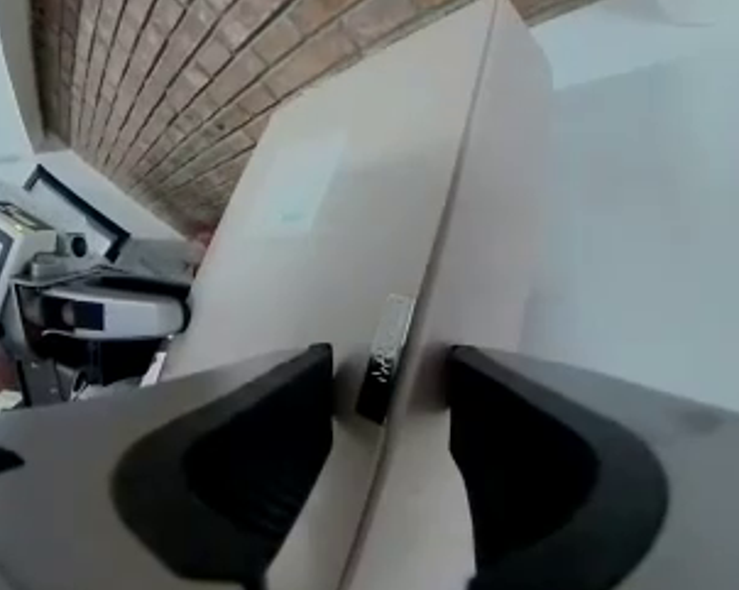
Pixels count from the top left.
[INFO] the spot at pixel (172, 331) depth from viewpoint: 24.7 cm
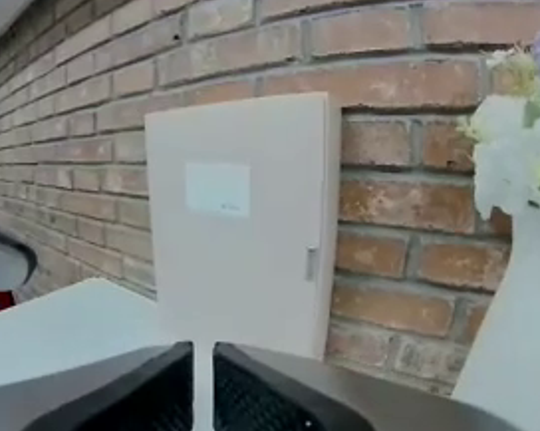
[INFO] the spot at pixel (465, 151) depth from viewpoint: 28.0 cm
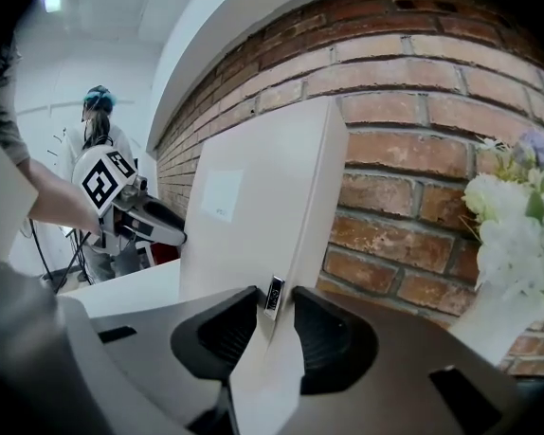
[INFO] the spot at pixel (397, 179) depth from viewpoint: 14.4 cm
